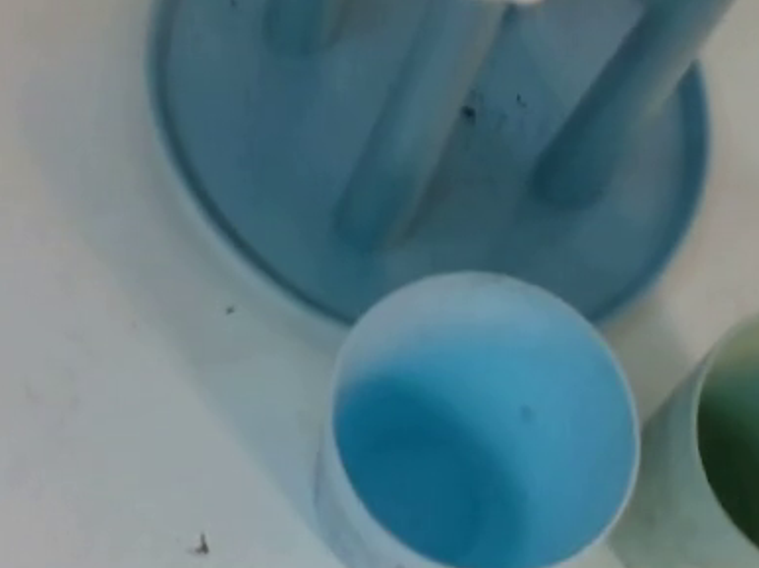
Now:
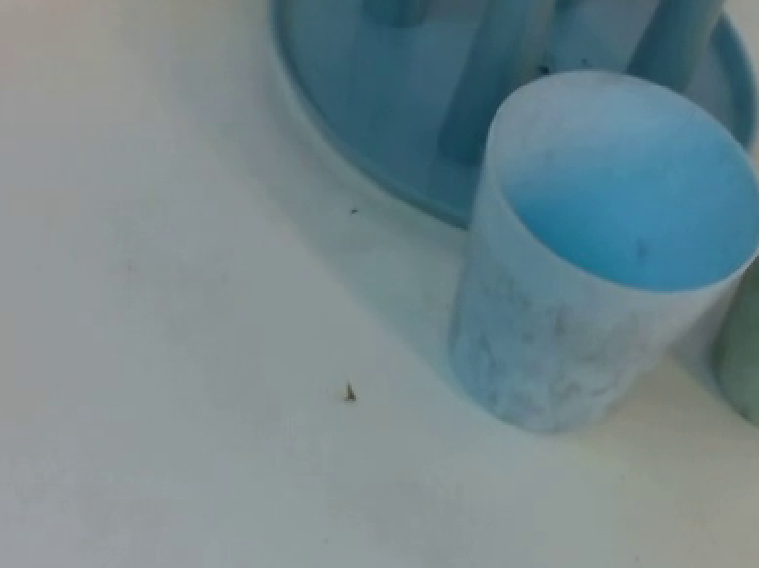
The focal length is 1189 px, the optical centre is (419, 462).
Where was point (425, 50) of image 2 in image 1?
[334, 88]
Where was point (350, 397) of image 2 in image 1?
[204, 550]
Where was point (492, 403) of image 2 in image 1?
[354, 563]
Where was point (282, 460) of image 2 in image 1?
out of view
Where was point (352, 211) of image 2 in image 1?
[228, 309]
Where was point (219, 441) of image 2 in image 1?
out of view
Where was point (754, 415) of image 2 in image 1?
out of view
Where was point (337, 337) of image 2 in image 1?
[195, 473]
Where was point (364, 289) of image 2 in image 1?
[232, 412]
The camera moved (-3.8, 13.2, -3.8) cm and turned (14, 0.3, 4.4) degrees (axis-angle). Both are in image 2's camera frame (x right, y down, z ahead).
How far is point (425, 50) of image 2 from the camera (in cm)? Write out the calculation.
Match in image 1: (334, 88)
Lens distortion: small
With the camera's turn undone = (334, 88) rotated by (-14, -0.3, -4.4) degrees = (315, 397)
Parallax in y = 397 − 50 = 347 px
Pixels from centre = 397 − 462 = -65 px
Depth = (focal length × move down − pixels from centre × move ahead) ÷ parallax = (1189 × 13.2 − (-65) × (-3.8)) ÷ 347 = (15694.8 − 247) ÷ 347 = 15447.8 ÷ 347 = 44.5 cm
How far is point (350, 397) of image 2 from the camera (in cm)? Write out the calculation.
Match in image 1: (204, 550)
Lens distortion: small
With the camera's turn undone = (204, 550) rotated by (-14, -0.3, -4.4) degrees = (206, 871)
Parallax in y = 871 − 397 = 474 px
Pixels from centre = 871 − 462 = 409 px
Depth = (focal length × move down − pixels from centre × move ahead) ÷ parallax = (1189 × 13.2 − 409 × (-3.8)) ÷ 474 = (15694.8 − (-1554.2)) ÷ 474 = 17249 ÷ 474 = 36.4 cm
